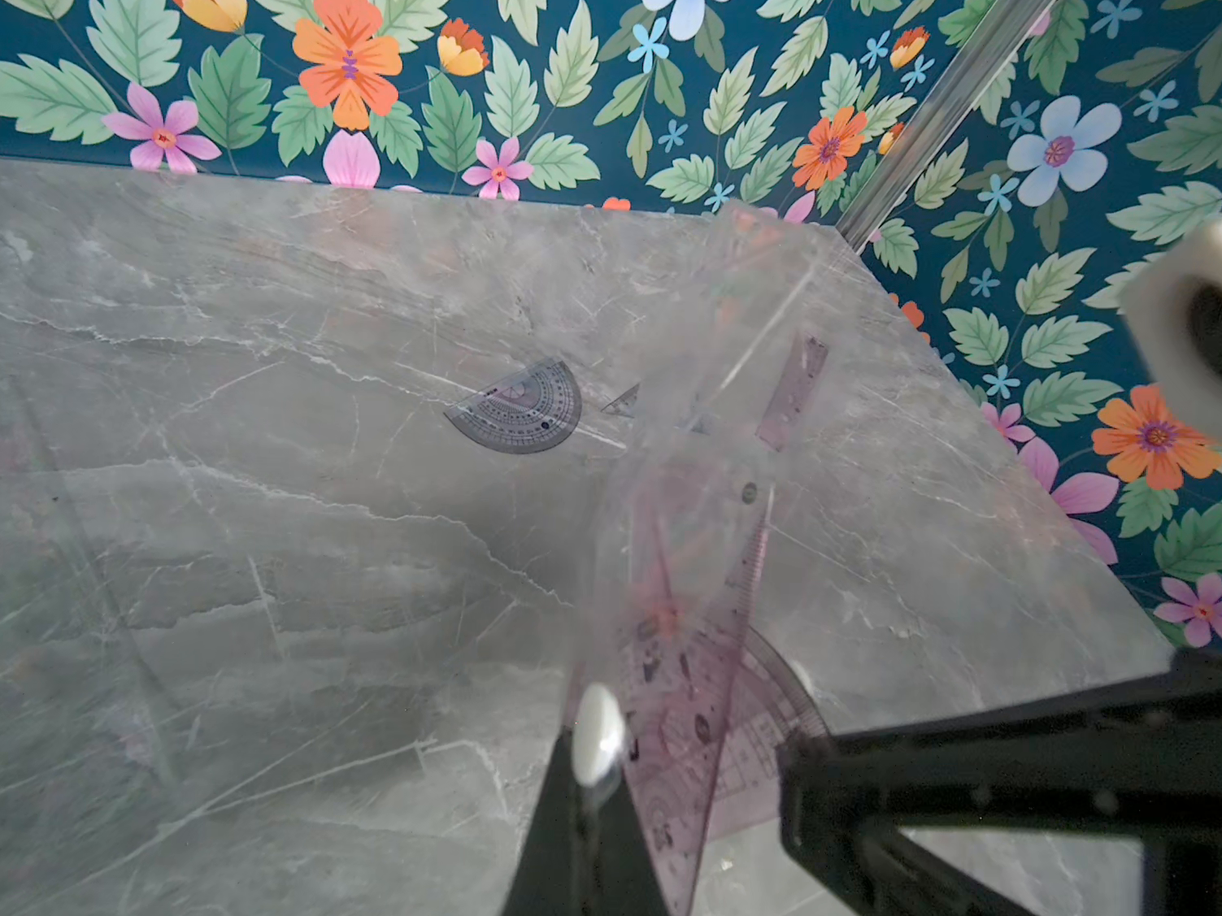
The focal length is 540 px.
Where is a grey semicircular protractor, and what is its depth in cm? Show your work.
Location: (524, 414)
Edges: (501, 379), (537, 452)
Size in the image = sqrt((537 - 501)^2 + (452 - 379)^2) = 81 px
True size: about 5.5 cm
Distance from the camera = focal length * true size / size in the image = 540 * 5.5 / 81 = 36.7 cm
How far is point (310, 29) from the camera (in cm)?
36.9
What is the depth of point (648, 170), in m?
0.544
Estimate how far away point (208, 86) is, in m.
0.373
